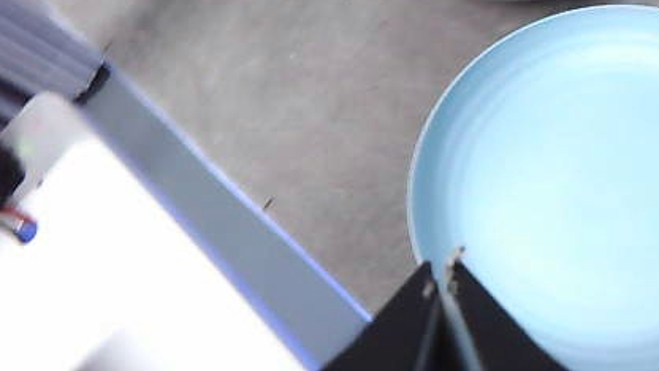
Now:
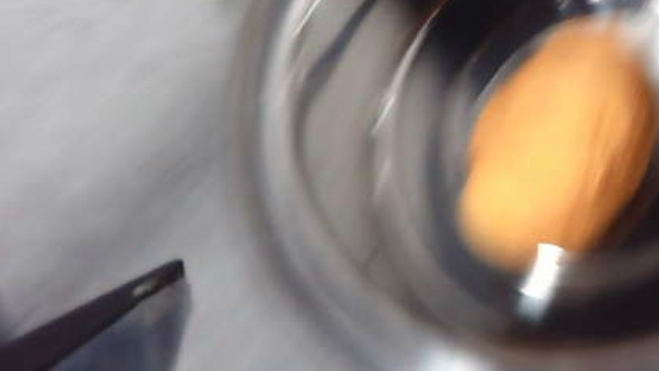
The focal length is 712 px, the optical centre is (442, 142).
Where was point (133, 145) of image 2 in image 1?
out of view
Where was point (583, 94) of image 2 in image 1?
out of view
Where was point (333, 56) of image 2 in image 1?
out of view
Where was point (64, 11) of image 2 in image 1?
out of view
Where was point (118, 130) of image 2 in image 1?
out of view
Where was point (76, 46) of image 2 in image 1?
out of view
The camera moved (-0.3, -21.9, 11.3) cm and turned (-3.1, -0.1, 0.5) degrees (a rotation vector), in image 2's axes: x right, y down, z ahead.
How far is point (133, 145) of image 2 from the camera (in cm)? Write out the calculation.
Same point in image 1: out of view, so can't triangulate
Depth by eye ≈ 47.4 cm
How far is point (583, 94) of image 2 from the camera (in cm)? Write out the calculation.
Same point in image 1: out of view, so can't triangulate
Depth by eye ≈ 25.2 cm
